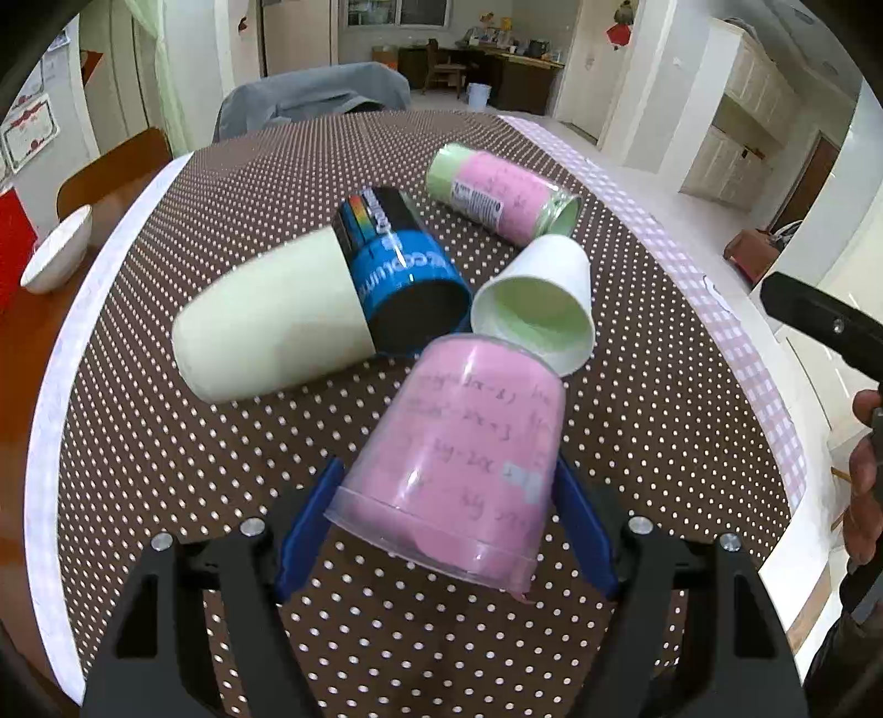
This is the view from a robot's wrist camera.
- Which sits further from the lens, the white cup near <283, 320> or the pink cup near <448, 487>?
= white cup
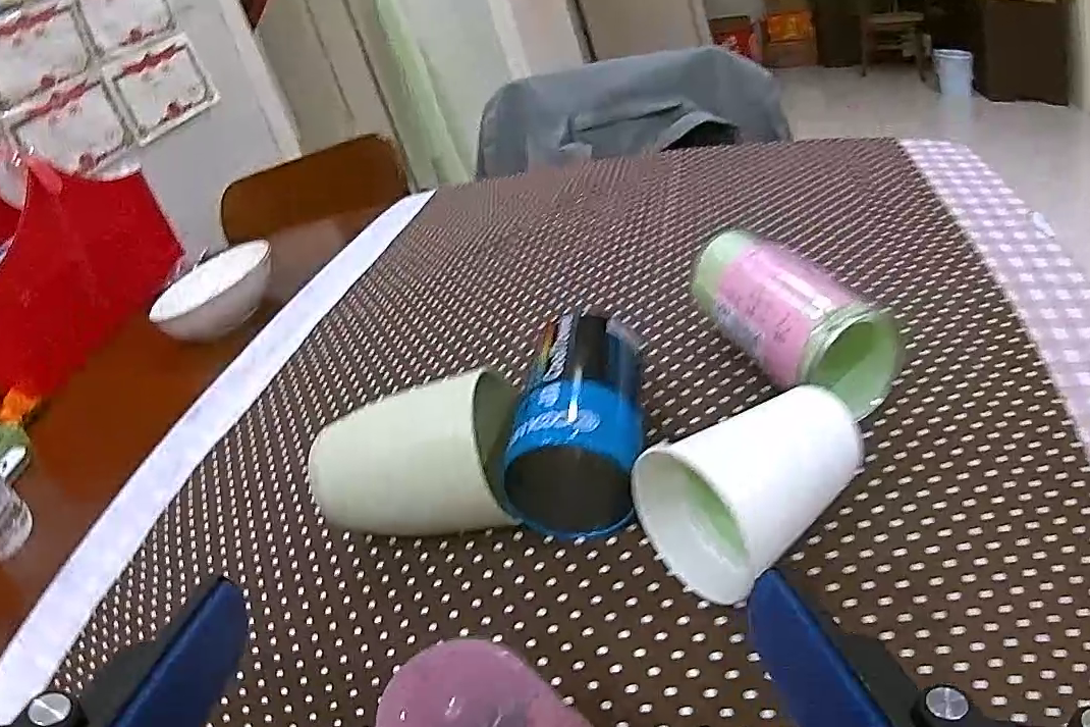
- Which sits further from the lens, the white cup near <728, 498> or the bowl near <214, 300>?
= bowl
